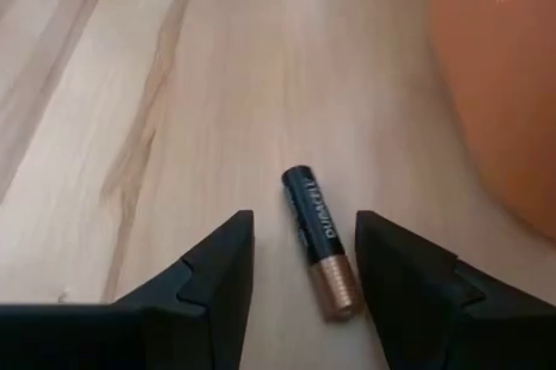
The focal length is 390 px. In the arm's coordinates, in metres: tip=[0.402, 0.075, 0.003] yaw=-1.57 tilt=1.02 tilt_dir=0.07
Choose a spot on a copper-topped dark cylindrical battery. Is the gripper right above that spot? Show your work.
Copper-topped dark cylindrical battery: pixel (334, 281)
Spot straight below the gripper: (308, 223)
Offset right in the image ≈ 0.006 m
Offset up in the image ≈ -0.016 m
Image right, in the arm's axes = (cos(yaw), sin(yaw)) = (cos(-1.57), sin(-1.57)) = (0.001, -1.000)
Image up, in the arm's axes = (-sin(yaw), cos(yaw)) = (1.000, 0.001)
Move = offset right × image right + offset up × image up = 0.006 × (0.001, -1.000) + (-0.016) × (1.000, 0.001) = (-0.016, -0.006) m
New position = tip + move = (0.402, 0.075) + (-0.016, -0.006) = (0.386, 0.069) m
Distance to move = √((-0.016)² + (-0.006)²) = 0.017 m
Lined up (within 0.02 m)? 0.017 < 0.02, so yes
